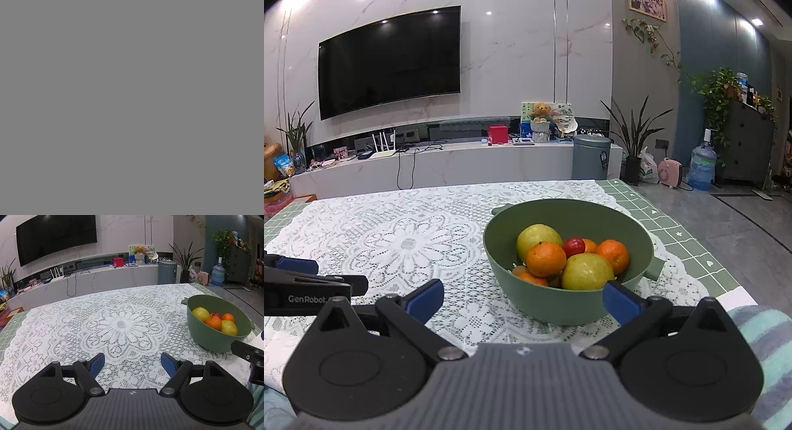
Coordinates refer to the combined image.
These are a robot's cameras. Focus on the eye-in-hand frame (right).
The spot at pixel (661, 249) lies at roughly 0.393 metres from the camera.
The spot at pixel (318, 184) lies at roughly 1.471 metres from the camera.
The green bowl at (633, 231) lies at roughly 0.308 metres from the camera.
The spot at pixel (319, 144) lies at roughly 1.558 metres from the camera.
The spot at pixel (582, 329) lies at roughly 0.256 metres from the camera.
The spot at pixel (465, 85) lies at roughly 1.598 metres from the camera.
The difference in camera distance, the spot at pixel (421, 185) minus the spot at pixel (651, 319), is 1.573 metres.
